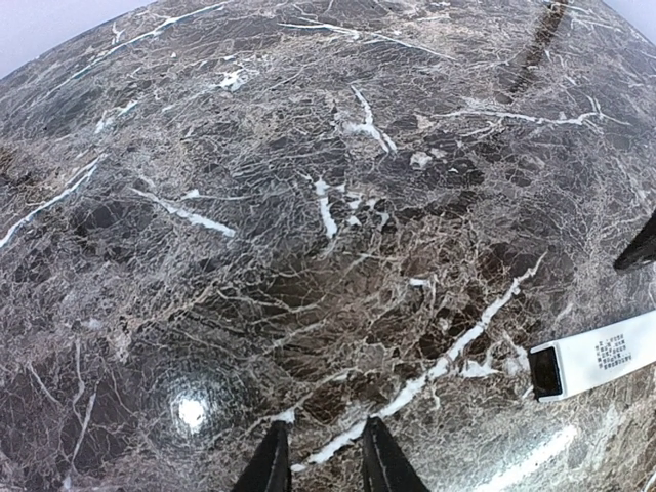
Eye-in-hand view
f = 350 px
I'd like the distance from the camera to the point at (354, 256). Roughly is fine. That's 186 millimeters.
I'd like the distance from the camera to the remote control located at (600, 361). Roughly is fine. That's 129 millimeters.
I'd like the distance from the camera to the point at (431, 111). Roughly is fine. That's 234 millimeters.
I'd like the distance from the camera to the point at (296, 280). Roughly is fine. That's 181 millimeters.
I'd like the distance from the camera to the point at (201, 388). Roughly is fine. That's 157 millimeters.
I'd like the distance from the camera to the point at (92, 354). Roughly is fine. That's 163 millimeters.
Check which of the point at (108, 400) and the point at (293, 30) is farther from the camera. I think the point at (293, 30).
